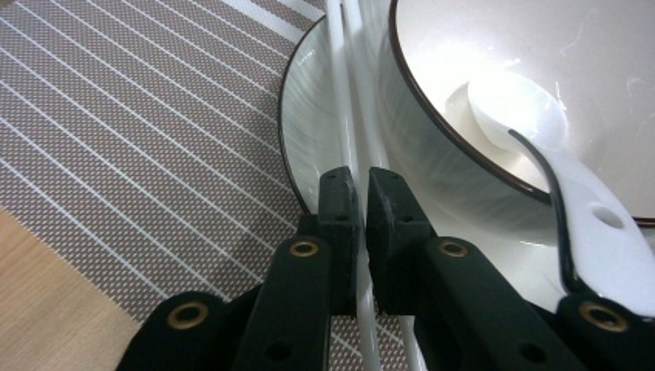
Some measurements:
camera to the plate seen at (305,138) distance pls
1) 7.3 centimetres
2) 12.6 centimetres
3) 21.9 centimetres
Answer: 2) 12.6 centimetres
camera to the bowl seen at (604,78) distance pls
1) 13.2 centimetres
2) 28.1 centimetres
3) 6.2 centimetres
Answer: 1) 13.2 centimetres
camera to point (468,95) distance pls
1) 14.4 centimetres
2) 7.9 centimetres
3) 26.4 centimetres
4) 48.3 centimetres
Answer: 1) 14.4 centimetres
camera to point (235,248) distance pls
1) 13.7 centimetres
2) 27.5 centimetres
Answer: 1) 13.7 centimetres
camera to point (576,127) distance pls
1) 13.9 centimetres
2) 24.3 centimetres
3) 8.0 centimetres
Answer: 1) 13.9 centimetres
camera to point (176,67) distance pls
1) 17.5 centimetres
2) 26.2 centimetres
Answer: 1) 17.5 centimetres
